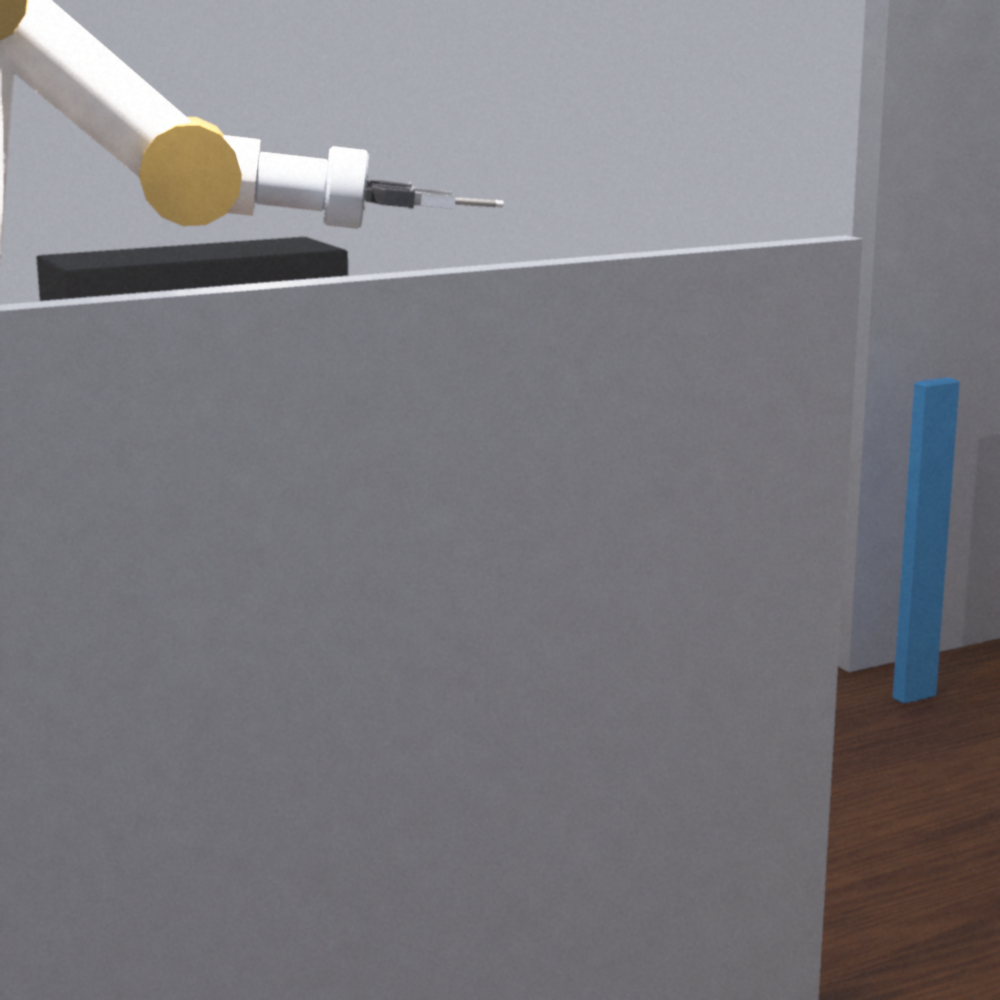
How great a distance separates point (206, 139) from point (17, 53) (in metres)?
0.20

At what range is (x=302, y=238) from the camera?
149.11 inches

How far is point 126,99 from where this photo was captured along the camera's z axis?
5.652 ft

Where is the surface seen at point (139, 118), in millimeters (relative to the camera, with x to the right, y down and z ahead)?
(-364, -385, 1731)

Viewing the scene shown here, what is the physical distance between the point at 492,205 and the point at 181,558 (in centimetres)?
86.8

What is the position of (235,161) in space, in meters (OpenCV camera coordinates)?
(-0.270, -0.346, 1.751)

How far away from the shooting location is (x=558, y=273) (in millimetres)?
1157

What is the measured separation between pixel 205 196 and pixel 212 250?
1896 millimetres

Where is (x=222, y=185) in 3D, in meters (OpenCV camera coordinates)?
(-0.284, -0.322, 1.756)

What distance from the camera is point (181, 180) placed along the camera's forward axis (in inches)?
68.74

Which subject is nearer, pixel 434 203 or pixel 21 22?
pixel 21 22

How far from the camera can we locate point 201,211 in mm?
1759

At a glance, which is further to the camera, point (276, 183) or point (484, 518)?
point (276, 183)

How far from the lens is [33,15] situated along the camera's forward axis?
1.67 metres

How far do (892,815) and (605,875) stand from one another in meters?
1.66

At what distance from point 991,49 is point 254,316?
251.2cm

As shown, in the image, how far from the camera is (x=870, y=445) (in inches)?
130.72

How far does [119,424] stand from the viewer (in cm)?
104.0

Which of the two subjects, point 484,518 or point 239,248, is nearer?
point 484,518

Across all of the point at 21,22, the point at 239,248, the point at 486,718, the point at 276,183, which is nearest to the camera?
the point at 486,718

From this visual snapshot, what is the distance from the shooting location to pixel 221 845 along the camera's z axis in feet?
3.76

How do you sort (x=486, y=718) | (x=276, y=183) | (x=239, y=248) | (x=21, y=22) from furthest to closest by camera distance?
(x=239, y=248)
(x=276, y=183)
(x=21, y=22)
(x=486, y=718)

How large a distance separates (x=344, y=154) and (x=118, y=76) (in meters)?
0.24
